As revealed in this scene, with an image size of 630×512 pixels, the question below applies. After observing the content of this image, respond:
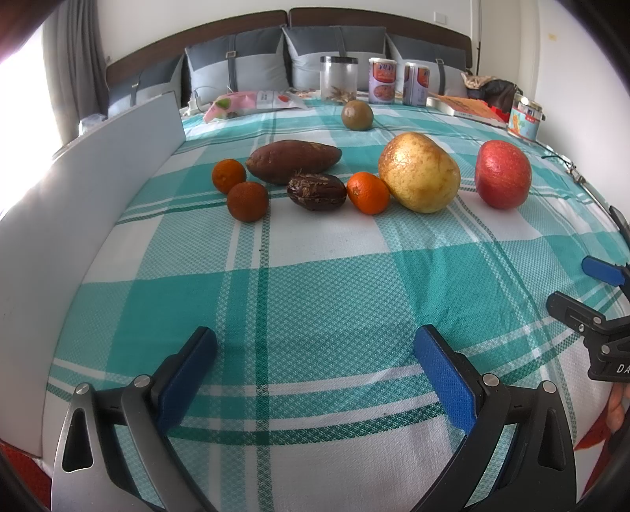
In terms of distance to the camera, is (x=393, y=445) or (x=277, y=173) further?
(x=277, y=173)

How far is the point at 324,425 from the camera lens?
8.5 cm

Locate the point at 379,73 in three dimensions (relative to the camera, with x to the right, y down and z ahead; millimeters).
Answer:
(152, -423, 414)

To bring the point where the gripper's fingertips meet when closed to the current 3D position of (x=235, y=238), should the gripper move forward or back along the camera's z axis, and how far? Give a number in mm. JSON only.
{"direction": "forward", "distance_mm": 36}

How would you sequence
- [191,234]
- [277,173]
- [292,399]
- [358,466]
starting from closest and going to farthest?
[358,466] → [292,399] → [191,234] → [277,173]

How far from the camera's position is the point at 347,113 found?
0.998 ft

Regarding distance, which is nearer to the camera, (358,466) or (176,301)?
(358,466)

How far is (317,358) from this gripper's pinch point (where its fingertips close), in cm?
2.6

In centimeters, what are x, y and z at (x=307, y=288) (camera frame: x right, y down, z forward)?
(-0.3, 1.5, 13.5)

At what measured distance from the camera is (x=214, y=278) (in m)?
0.14

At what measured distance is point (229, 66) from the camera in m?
0.91

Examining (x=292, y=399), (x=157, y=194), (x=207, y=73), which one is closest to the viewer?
(x=292, y=399)

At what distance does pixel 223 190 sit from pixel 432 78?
1.49 m

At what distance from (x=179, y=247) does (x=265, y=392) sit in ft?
0.41

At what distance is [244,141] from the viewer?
30.6 cm

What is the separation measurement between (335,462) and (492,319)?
0.11 meters

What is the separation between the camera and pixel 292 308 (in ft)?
0.41

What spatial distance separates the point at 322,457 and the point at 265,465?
0.94 inches

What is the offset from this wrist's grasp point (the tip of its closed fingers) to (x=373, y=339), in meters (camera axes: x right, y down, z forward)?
(0.030, 0.003, -0.020)

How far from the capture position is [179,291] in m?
0.14

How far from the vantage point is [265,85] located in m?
1.02

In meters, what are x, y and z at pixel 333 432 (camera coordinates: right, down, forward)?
(0.009, 0.071, 0.082)

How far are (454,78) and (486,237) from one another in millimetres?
1537

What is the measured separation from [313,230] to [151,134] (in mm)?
283

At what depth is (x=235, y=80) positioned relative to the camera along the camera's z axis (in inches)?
37.99

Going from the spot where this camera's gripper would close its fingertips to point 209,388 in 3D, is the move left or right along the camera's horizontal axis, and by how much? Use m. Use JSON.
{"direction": "left", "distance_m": 0.048}

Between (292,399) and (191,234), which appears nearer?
(292,399)
